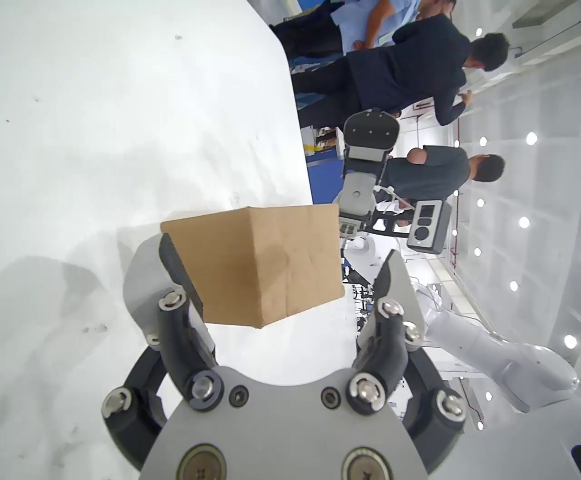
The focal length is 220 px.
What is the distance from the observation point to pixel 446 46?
1.050 meters

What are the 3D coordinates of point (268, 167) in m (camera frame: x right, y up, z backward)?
(-0.024, 0.137, -0.381)

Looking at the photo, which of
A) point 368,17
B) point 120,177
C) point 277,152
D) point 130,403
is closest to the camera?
point 130,403

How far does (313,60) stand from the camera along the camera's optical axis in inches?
78.99

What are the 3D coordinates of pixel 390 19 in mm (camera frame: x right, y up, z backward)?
(798, 1680, -1477)

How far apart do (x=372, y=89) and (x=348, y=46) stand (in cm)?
79.1

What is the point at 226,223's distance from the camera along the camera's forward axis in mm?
150

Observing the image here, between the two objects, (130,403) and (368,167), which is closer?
(130,403)

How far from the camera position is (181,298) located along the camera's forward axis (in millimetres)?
78

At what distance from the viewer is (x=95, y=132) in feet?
0.426

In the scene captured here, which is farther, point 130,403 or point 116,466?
point 116,466

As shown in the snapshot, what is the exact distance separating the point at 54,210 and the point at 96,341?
0.255 ft

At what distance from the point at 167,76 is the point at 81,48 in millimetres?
74

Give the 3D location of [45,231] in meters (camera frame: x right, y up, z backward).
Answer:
(-0.123, 0.008, -0.105)

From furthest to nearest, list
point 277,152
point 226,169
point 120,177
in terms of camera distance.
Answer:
point 277,152
point 226,169
point 120,177

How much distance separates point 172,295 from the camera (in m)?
0.078

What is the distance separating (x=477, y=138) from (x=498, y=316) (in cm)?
458.0

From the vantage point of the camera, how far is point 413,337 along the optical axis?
3.03 inches

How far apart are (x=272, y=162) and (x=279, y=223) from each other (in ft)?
0.895

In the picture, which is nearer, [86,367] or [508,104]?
[86,367]

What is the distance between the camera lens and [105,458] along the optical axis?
0.380 feet

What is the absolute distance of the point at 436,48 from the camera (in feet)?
3.503

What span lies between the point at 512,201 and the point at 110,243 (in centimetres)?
698.6
